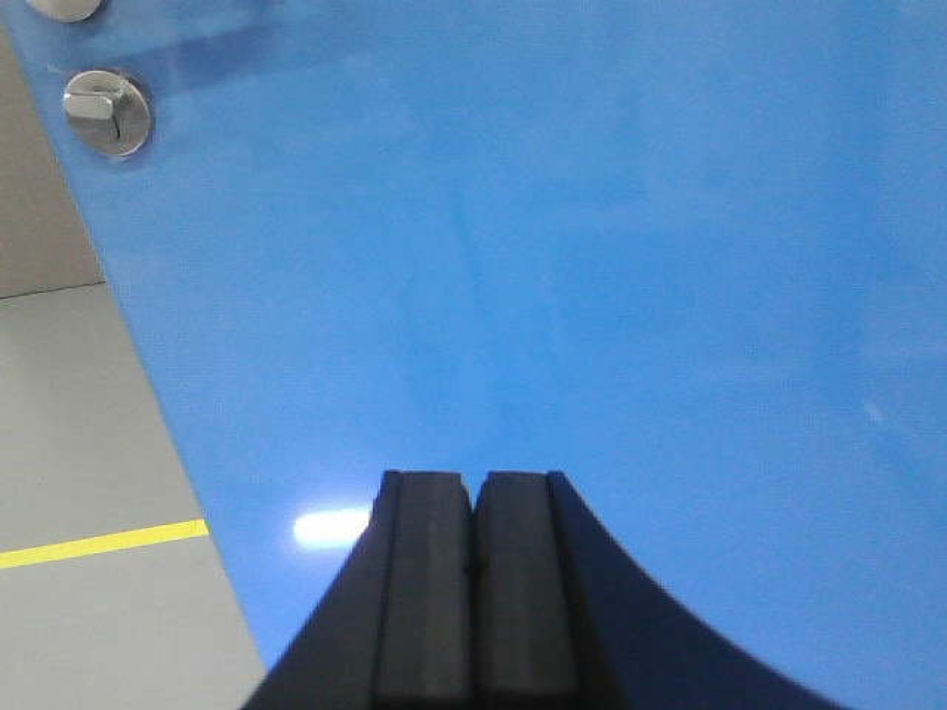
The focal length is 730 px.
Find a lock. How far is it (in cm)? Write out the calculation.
Position in the image: (107, 107)
Edges: (107, 70), (107, 154)
Span in pixels = 154 - 70 = 84 px
Actual span ≈ 4.9 cm
Depth = focal length × actual span / span in pixels = 730 × 4.9 / 84 = 42.6 cm
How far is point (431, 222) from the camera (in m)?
0.476
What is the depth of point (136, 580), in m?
1.481
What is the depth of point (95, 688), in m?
1.258
